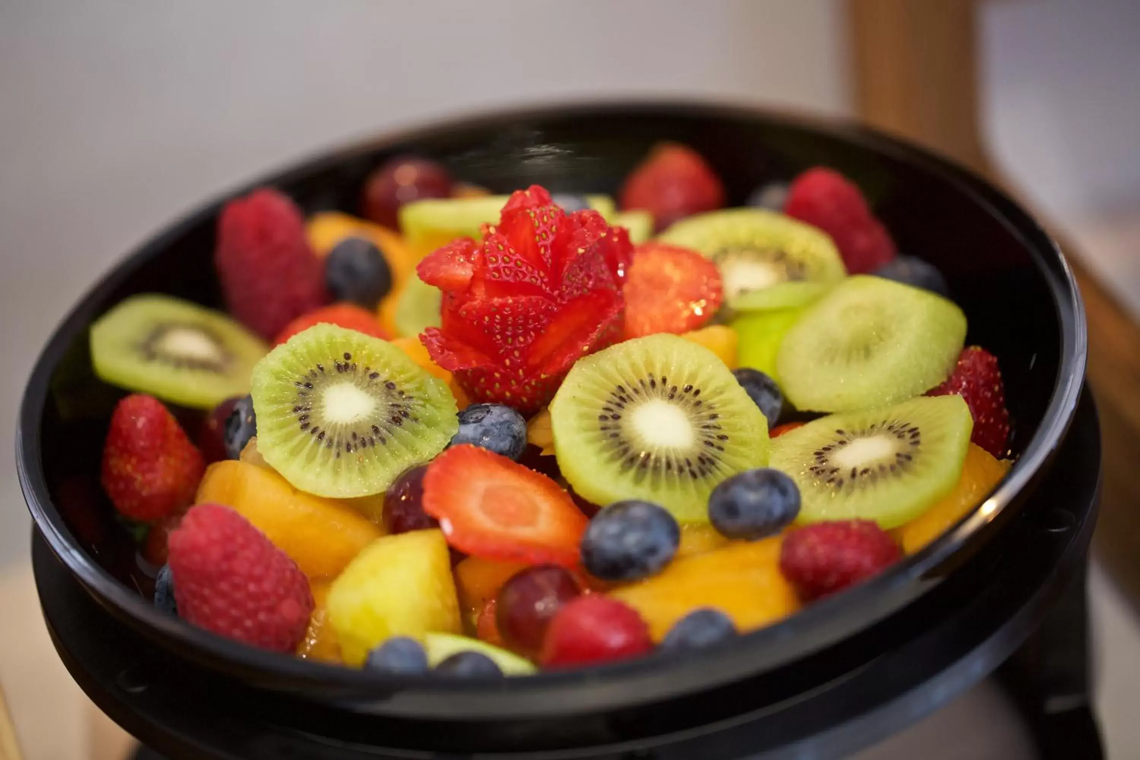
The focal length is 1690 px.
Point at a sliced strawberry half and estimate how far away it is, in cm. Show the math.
Position in the image: (502, 508)
Opposite edges: (425, 474), (578, 542)
Span in the image = √((578 - 425)² + (542 - 474)²) = 167 px
True span ≈ 3.2 cm
Depth = focal length · true span / span in the image = 1690 · 3.2 / 167 = 32.4 cm
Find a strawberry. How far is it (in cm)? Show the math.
Position in the image: (526, 300)
Opposite edges: (457, 382), (599, 216)
Span in the image = √((599 - 457)² + (382 - 216)²) = 218 px
True span ≈ 4.5 cm
Depth = focal length · true span / span in the image = 1690 · 4.5 / 218 = 34.9 cm
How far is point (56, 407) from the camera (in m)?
0.370
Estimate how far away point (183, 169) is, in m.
0.536
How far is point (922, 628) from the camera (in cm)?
29.9
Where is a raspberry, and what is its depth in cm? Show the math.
Position in the image: (267, 262)
Opposite edges: (251, 193), (282, 330)
Span in the image = √((282 - 251)² + (330 - 193)²) = 140 px
True span ≈ 3.4 cm
Depth = focal length · true span / span in the image = 1690 · 3.4 / 140 = 41.0 cm
